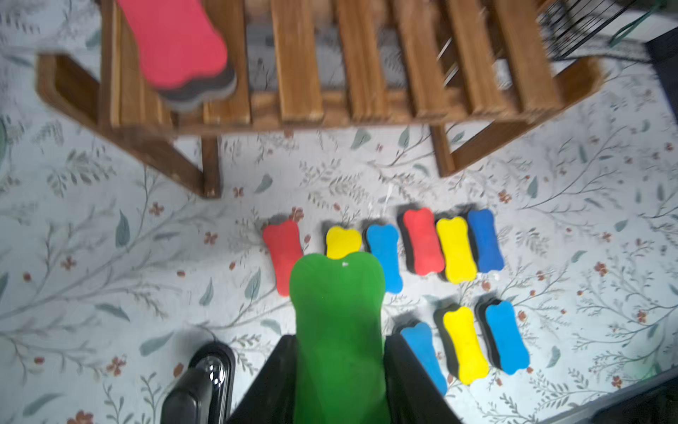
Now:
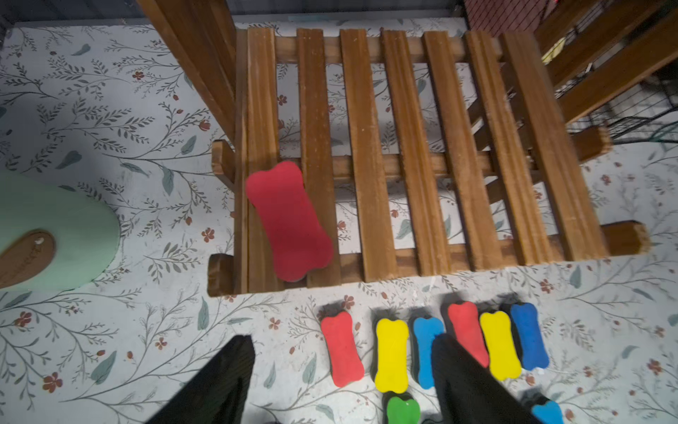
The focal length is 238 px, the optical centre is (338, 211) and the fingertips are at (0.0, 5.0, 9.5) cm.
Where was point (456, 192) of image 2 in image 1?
[398, 33]
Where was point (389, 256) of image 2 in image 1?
[313, 90]
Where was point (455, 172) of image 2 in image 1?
[396, 10]
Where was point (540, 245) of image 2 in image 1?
[490, 91]
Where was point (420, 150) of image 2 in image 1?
out of view
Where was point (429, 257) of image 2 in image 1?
[362, 97]
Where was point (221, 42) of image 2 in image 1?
out of view
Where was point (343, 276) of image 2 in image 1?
[255, 116]
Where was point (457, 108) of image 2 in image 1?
out of view
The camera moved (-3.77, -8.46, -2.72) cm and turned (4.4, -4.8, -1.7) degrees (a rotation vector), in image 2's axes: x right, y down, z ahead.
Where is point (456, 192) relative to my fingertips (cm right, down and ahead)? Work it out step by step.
Same point in image 1: (398, 33)
Lens distortion: small
Without the rotation = (398, 33) rotated by (-4.4, 4.8, 1.7) degrees = (421, 58)
Disparity in y = 58 - 192 = -134 px
Pixels from centre = 58 - 211 = -153 px
Depth = (focal length * move down - pixels from centre * move ahead) / disparity = (238 * (-8.46) - (-153) * (-2.72)) / (-134) = (-2013.48 - 416.16) / (-134) = -2429.64 / (-134) = 18.1 cm
Right of the camera = (x - centre x) * depth / focal length = (456 - 338) * 18.1 / 238 = 9.0 cm
Down from the camera = (y - centre y) * depth / focal length = (192 - 211) * 18.1 / 238 = -1.4 cm
From the fingertips = (right, down, depth) - fingertips = (9.0, -1.4, 18.1) - (0.0, 5.0, 9.5) = (9.0, -6.4, 8.6) cm
If I closed now, would that point be between the fingertips? no
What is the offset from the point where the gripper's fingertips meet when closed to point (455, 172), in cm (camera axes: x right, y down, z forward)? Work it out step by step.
Same point in image 1: (396, 10)
Lens distortion: small
Without the rotation = (396, 10) rotated by (-4.4, 4.8, 1.7) degrees = (419, 37)
Disparity in y = 37 - 172 = -135 px
Pixels from centre = 37 - 211 = -174 px
Depth = (focal length * move down - pixels from centre * move ahead) / disparity = (238 * (-8.46) - (-174) * (-2.72)) / (-135) = (-2013.48 - 473.28) / (-135) = -2486.76 / (-135) = 18.4 cm
Right of the camera: about 9.0 cm
Down from the camera: about -2.8 cm
From the fingertips = (right, down, depth) - fingertips = (9.0, -2.8, 18.4) - (0.0, 5.0, 9.5) = (9.0, -7.8, 8.9) cm
If I closed now, would that point be between the fingertips? no
